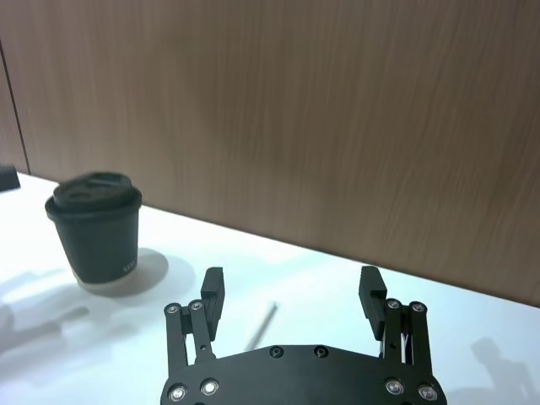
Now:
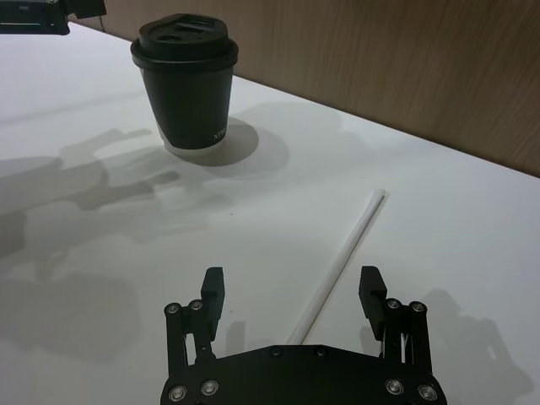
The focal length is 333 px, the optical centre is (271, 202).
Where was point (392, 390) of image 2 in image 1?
on the gripper
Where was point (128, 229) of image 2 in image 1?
[30, 372]
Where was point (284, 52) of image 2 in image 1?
[191, 189]
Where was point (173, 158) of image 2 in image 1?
[84, 293]
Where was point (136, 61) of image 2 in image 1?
[50, 216]
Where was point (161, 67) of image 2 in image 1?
[73, 220]
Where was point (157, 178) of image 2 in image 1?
[66, 315]
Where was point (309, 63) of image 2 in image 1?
[212, 196]
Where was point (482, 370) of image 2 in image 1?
out of view
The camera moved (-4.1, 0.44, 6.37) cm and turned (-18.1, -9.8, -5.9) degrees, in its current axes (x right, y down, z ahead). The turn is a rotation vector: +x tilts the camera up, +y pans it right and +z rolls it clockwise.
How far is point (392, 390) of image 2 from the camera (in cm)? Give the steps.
In image 1: it moves with the camera, so can't triangulate
Depth by eye ~ 9.9 cm
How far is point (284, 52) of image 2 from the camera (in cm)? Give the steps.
In image 1: (191, 189)
Lens distortion: small
Corrected for the turn = (191, 189) rotated by (18.1, 9.8, 5.9) degrees = (254, 75)
Disparity in x = 254 - 284 = -30 px
Pixels from centre = 254 - 271 = -17 px
Depth = (focal length * move right - pixels from centre * move ahead) / disparity = (333 * (-4.1) - (-17) * 6.37) / (-30) = (-1365.3 - (-108.29)) / (-30) = -1257.01 / (-30) = 41.9 cm
